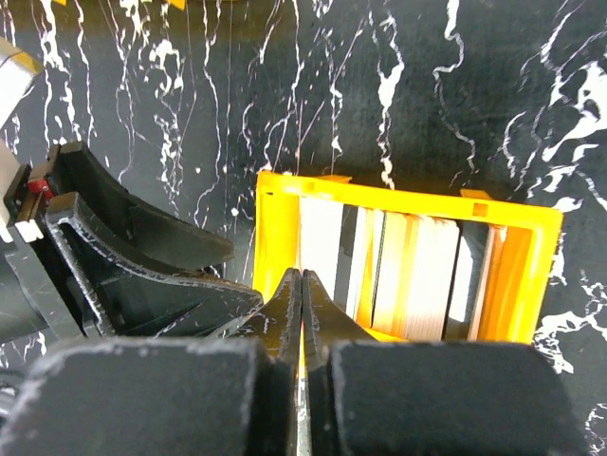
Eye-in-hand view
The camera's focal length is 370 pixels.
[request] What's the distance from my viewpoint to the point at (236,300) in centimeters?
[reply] 20.8 cm
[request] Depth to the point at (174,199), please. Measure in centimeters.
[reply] 33.1 cm
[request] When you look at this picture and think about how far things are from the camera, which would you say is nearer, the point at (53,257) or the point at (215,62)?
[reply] the point at (53,257)
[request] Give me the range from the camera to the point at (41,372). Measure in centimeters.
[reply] 3.3 cm
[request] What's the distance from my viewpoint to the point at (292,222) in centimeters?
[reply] 27.0 cm
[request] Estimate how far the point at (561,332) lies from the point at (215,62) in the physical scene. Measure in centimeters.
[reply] 32.1 cm
